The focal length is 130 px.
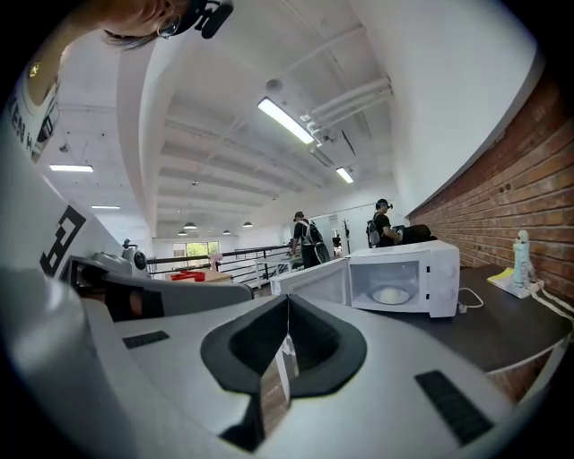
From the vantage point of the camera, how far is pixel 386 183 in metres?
3.897

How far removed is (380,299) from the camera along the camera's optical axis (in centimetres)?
46.2

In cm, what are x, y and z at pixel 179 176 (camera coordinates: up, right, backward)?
(149.2, -315.0, -314.6)

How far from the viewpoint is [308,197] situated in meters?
5.635

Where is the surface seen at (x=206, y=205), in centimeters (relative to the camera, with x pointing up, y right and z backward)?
(94.4, -352.3, -524.5)

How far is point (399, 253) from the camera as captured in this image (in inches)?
16.51

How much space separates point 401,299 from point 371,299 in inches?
5.23

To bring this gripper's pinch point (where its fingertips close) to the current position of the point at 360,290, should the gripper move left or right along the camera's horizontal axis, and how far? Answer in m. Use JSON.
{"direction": "right", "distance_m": 0.378}

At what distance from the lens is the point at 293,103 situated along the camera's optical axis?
5.446 feet

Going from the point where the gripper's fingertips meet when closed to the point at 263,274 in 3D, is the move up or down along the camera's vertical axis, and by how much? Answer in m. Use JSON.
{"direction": "down", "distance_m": 1.351}

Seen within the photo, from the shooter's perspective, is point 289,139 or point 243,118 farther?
point 289,139

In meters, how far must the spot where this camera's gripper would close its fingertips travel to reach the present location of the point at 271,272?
4.138

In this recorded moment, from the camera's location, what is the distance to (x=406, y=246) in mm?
512

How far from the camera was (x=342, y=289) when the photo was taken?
522 mm

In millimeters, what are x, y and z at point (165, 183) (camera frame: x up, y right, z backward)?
(1449, -4022, -3384)

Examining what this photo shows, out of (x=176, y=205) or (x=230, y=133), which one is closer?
(x=230, y=133)

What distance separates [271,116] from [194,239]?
5.570 m

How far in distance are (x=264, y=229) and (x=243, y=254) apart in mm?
1312

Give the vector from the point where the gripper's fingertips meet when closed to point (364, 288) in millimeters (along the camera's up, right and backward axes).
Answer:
(-275, 416, -535)

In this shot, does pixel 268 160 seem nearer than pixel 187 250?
Yes

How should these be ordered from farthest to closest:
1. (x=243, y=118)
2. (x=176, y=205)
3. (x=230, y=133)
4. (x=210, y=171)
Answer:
(x=176, y=205)
(x=210, y=171)
(x=230, y=133)
(x=243, y=118)

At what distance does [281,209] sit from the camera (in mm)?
5927

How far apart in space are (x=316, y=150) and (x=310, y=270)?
2615 mm

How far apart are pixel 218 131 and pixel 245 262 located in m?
3.763

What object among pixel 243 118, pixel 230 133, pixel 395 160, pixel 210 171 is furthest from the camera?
pixel 210 171

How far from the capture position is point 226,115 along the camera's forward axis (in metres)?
1.880

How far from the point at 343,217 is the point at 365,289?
15.247 ft
